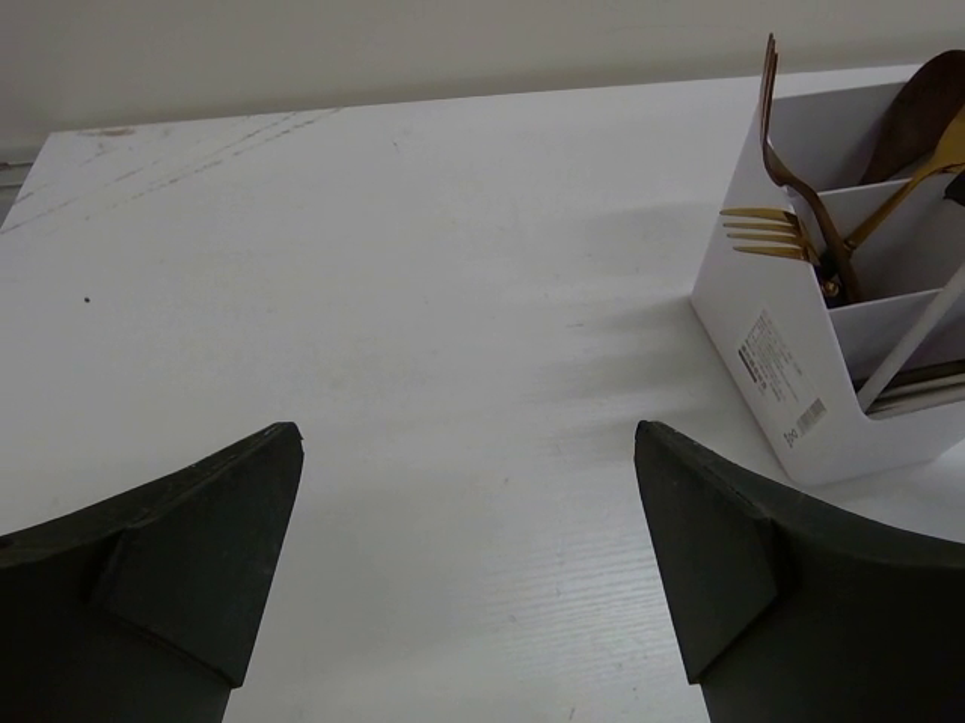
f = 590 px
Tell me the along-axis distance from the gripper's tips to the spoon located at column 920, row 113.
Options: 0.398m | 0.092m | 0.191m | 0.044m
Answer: 0.191m
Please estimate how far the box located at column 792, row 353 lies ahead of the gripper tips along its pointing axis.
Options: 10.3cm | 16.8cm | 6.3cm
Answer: 10.3cm
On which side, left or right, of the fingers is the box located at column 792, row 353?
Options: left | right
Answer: right
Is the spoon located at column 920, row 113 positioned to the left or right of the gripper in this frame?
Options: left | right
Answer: right
